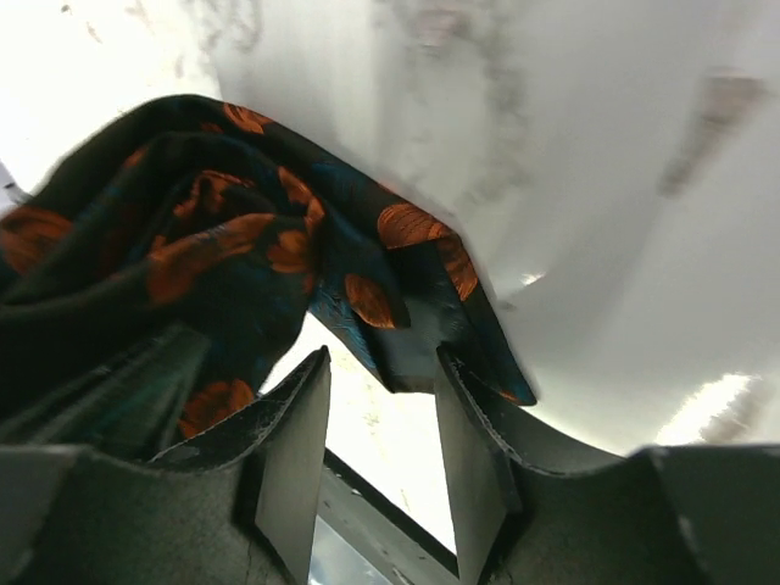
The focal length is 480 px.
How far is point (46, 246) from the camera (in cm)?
11.5
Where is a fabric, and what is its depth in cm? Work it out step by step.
Position in the image: (201, 216)
Endpoints: (238, 106), (264, 378)
Size in pixels = sqrt((264 - 238)^2 + (378 - 106)^2) = 273 px
Physical size: about 8.1 cm
Distance = focal length * physical size / size in pixels = 480 * 8.1 / 273 = 14.2 cm
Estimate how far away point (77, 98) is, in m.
0.23
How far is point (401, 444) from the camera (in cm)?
21.6
